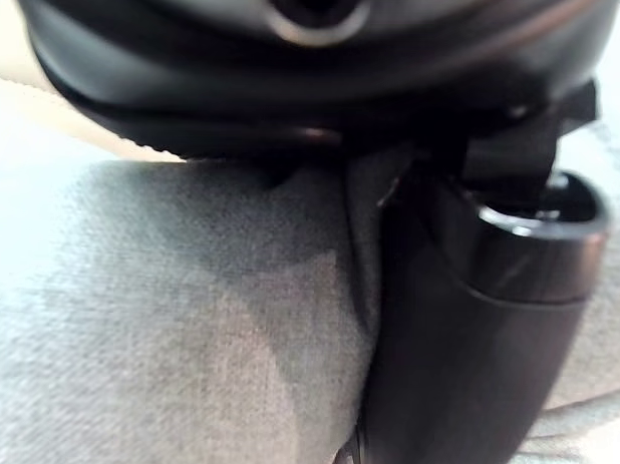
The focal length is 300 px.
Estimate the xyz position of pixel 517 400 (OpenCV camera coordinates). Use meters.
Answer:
(0.039, 0.032, 0.053)

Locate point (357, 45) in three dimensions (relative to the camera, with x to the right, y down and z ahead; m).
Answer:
(0.006, -0.025, 0.041)

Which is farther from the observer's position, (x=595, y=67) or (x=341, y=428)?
(x=341, y=428)

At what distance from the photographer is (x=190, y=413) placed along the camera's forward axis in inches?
2.19

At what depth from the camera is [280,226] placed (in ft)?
0.214

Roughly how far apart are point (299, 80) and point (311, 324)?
0.045 meters

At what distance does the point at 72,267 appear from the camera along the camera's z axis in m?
0.058

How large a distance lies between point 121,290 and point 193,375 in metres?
0.021

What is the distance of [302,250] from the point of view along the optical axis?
0.065m

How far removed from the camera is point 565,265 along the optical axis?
0.044 meters

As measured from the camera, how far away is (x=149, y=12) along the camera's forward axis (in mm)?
40

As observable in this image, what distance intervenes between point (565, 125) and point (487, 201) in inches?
0.72

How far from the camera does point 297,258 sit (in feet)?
0.210

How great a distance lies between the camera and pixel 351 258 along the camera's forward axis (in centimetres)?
6.6

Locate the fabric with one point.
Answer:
[187, 322]

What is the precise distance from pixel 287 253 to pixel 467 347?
3.8 cm
